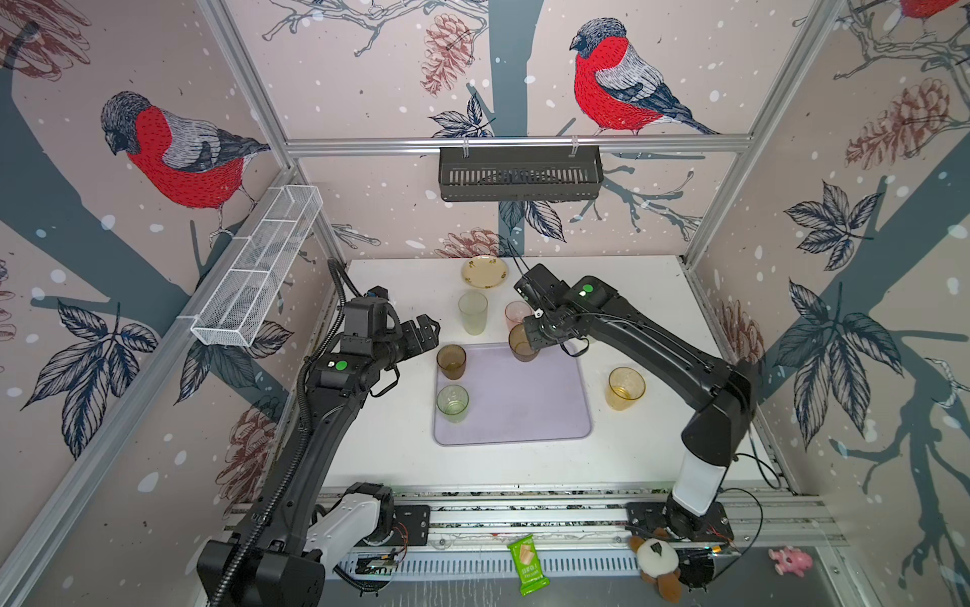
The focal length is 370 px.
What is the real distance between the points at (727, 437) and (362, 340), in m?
0.506
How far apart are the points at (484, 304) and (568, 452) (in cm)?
41.2
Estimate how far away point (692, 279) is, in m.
1.235
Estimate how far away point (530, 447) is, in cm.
84.6
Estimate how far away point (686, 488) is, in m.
0.611
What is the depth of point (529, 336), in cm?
71.2
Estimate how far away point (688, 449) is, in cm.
51.8
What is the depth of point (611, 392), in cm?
84.8
